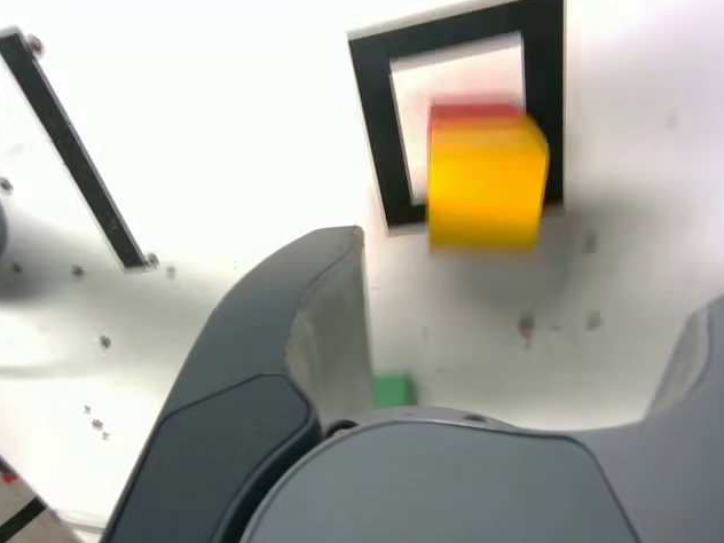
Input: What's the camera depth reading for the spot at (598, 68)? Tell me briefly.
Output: 20.6 cm or so.
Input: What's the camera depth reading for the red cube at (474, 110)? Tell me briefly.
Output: 21.4 cm or so.
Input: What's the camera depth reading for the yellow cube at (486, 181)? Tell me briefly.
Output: 16.8 cm or so.
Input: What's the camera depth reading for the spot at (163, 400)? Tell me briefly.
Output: 38.3 cm or so.
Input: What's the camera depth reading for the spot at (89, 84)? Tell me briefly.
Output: 24.4 cm or so.
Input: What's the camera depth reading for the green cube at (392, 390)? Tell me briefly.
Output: 31.8 cm or so.
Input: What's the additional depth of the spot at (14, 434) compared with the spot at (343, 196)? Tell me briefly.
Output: Roughly 19.2 cm.
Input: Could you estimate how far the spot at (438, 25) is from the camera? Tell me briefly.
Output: It's 20.6 cm away.
